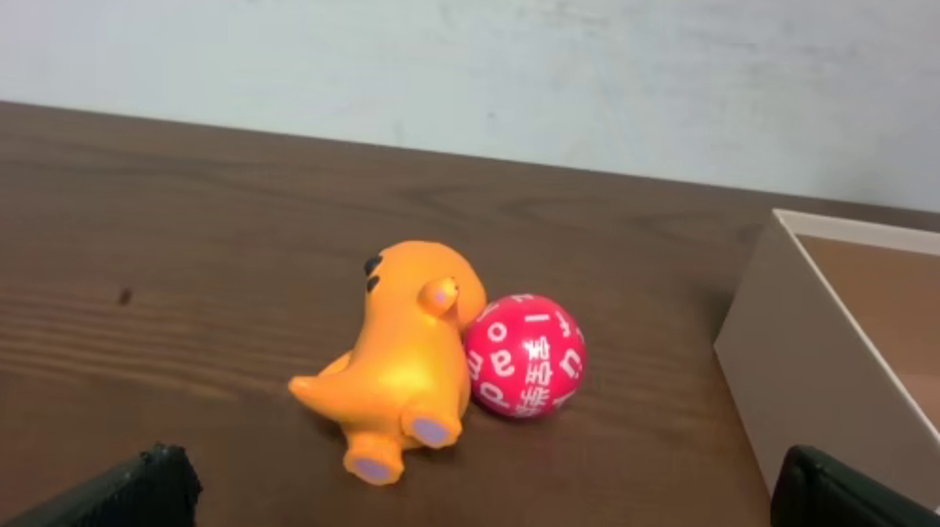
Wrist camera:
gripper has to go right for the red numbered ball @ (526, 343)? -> Yes
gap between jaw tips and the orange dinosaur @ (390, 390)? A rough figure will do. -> About 16cm
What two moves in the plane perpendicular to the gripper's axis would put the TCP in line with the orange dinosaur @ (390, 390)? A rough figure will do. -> Left: 3cm; down: 9cm
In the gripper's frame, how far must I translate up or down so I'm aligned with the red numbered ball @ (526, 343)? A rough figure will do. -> Down: 9cm
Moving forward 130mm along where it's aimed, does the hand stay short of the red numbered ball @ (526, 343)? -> Yes
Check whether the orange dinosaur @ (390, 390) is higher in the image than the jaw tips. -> Yes
